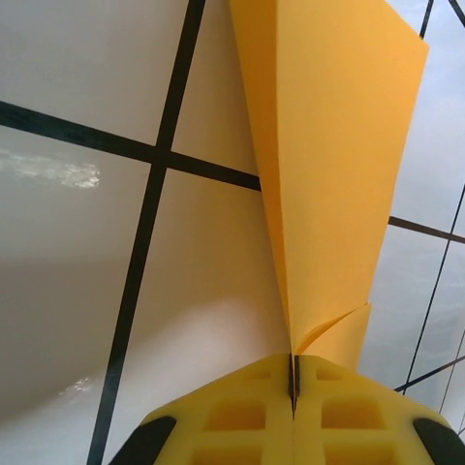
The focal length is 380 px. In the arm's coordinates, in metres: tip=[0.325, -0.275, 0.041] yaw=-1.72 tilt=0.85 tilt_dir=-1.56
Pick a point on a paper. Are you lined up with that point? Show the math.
Paper: pixel (332, 67)
Going straight down, the gripper lands at: (216, 326)
Gap right in the picture ≈ 0.040 m
Gap up in the picture ≈ 0.072 m
Picture right, in the arm's axes = (cos(yaw), sin(yaw)) = (cos(-1.72), sin(-1.72)) = (-0.149, -0.989)
Picture up, in the arm's axes = (-sin(yaw), cos(yaw)) = (0.989, -0.149)
Move = gap right × picture right + gap up × picture up = 0.040 × (-0.149, -0.989) + 0.072 × (0.989, -0.149) = (0.065, -0.050) m
New position = tip + move = (0.325, -0.275) + (0.065, -0.050) = (0.390, -0.325) m
Distance to move = √(0.065² + (-0.050)²) = 0.082 m
Lined up (within 0.02 m)? 0.082 ≥ 0.02, so no
